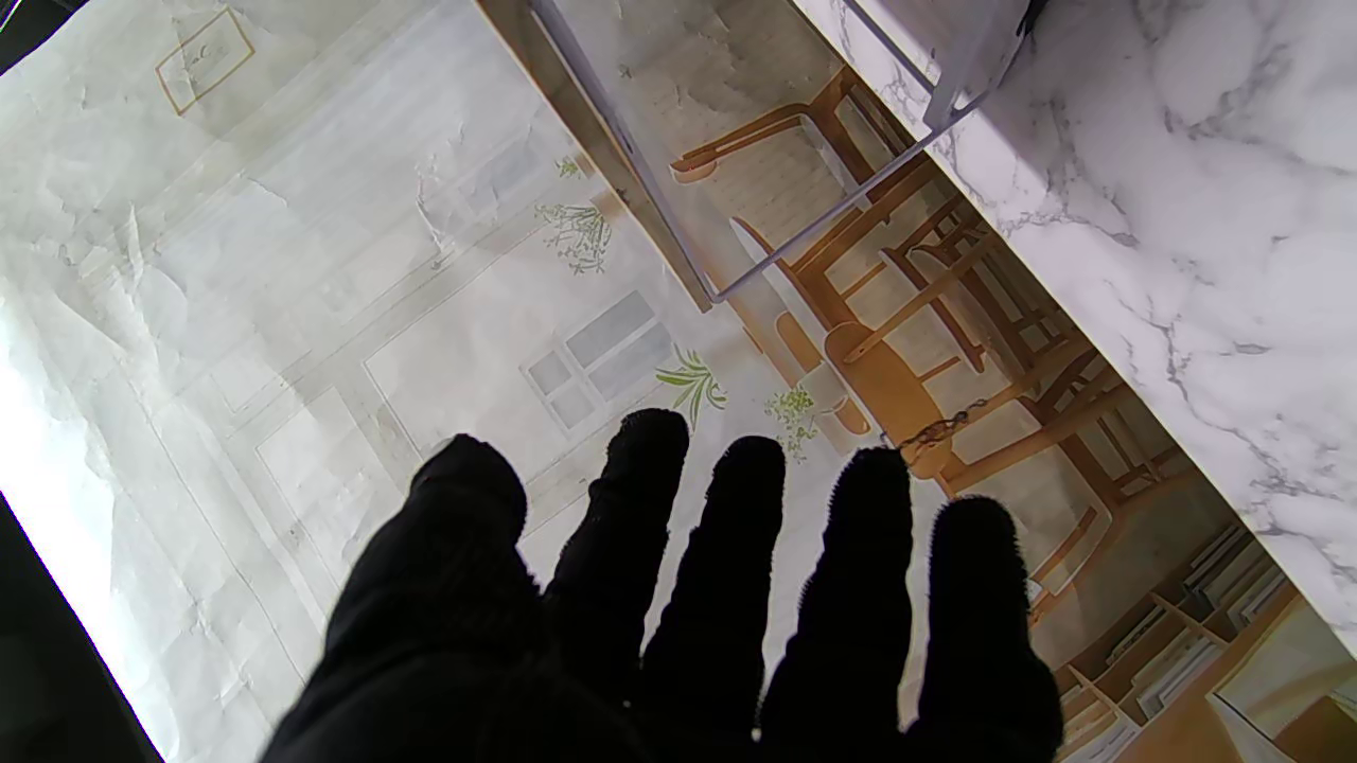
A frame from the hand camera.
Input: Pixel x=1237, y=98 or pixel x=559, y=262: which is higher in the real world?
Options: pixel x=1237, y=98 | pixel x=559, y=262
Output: pixel x=559, y=262
